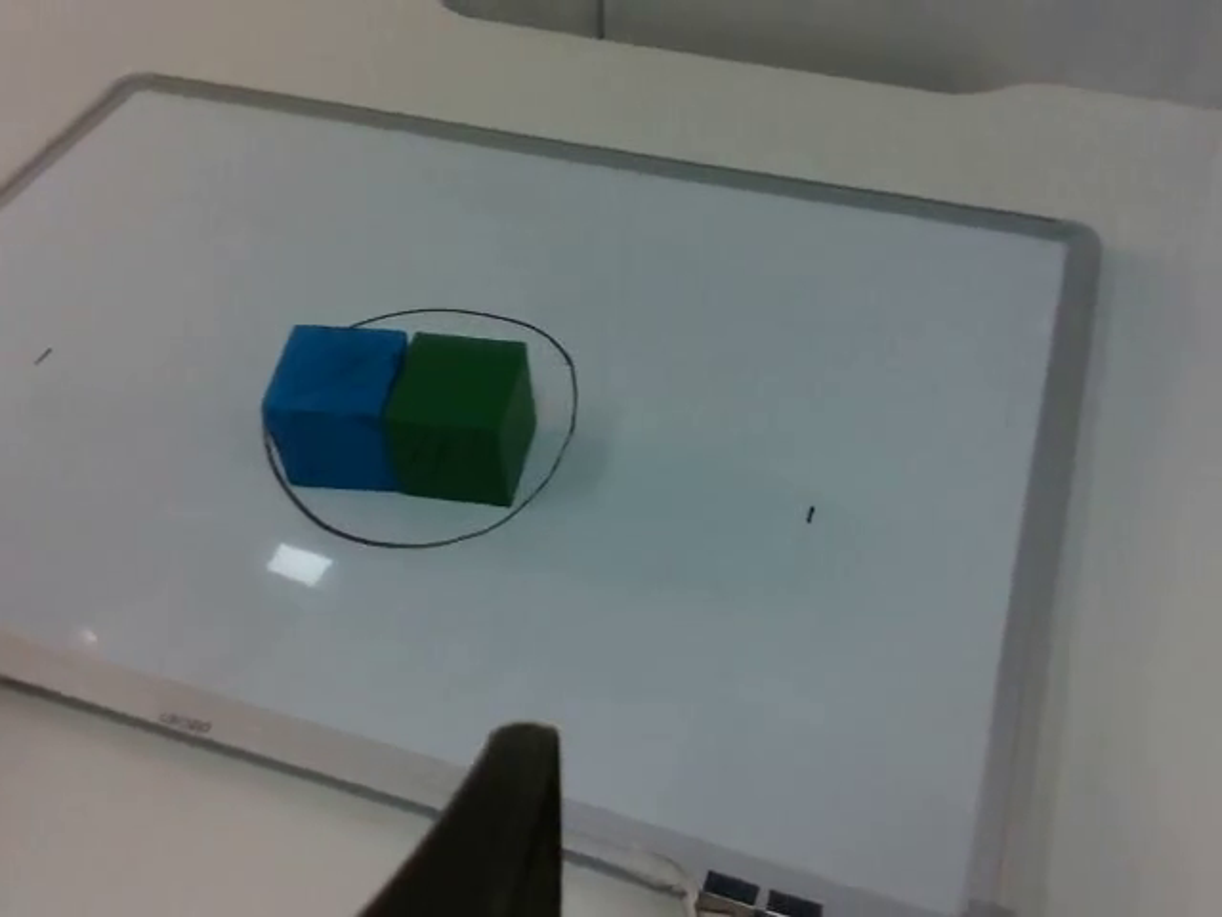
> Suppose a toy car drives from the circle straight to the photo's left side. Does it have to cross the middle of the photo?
no
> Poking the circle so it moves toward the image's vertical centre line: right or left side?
left
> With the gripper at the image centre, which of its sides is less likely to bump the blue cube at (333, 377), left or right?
right
